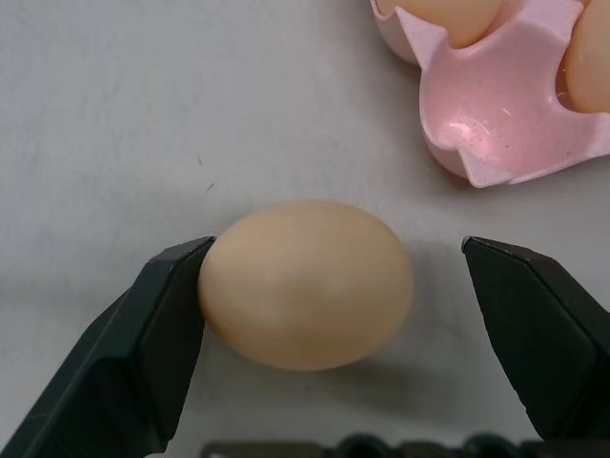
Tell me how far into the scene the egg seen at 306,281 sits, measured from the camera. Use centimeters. 7.4 centimeters.
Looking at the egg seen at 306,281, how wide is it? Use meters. roughly 0.048 meters
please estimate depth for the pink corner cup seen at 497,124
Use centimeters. Approximately 12.5 centimeters.
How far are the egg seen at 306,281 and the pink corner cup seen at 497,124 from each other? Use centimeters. Approximately 9.3 centimeters.
